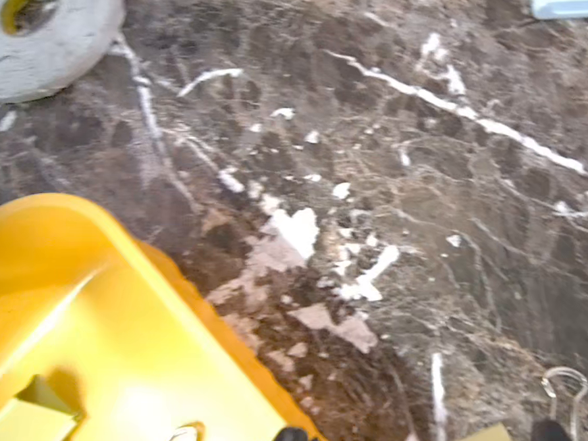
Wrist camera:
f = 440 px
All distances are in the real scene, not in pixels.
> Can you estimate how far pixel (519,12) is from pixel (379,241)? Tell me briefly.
About 163 mm, straight-line.
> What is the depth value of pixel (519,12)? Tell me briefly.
Estimated at 251 mm.
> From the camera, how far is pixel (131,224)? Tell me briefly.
Maybe 298 mm.
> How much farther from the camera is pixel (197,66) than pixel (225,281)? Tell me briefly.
Around 41 mm, I think.
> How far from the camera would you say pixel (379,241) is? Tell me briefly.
Looks like 247 mm.
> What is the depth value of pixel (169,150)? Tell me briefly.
Depth: 303 mm.
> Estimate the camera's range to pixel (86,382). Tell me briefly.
Close to 278 mm.
